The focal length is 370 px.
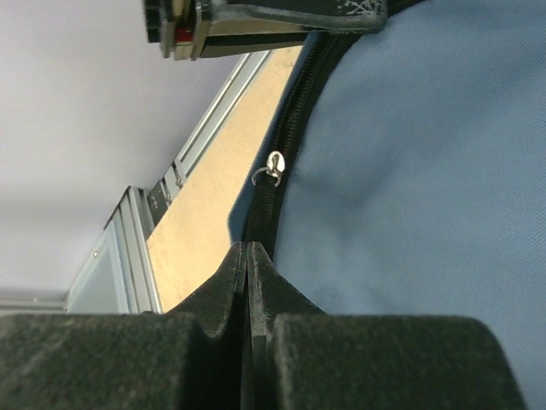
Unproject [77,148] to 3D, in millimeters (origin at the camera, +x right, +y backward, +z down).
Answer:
(-247, -452, -71)

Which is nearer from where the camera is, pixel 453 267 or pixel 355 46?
pixel 453 267

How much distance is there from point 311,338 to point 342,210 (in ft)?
0.533

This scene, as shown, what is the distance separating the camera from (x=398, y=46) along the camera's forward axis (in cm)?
17.9

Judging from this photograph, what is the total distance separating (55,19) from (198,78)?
6.21 inches

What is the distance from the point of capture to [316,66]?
180 mm

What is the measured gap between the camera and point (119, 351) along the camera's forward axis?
0.103 ft

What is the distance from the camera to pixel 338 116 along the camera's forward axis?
191 mm

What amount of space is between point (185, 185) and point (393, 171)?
11.40 inches

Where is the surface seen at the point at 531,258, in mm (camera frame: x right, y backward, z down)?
(97, -143, 20)

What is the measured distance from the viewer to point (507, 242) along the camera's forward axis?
5.91 inches

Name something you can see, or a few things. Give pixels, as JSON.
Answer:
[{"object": "black zip", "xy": [292, 136]}]

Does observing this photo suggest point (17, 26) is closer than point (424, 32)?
No

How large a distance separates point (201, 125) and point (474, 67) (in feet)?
1.139

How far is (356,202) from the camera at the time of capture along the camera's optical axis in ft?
0.622

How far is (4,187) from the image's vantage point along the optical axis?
44.8 cm

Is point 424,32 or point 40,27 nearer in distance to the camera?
point 424,32

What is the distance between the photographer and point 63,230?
0.538 metres
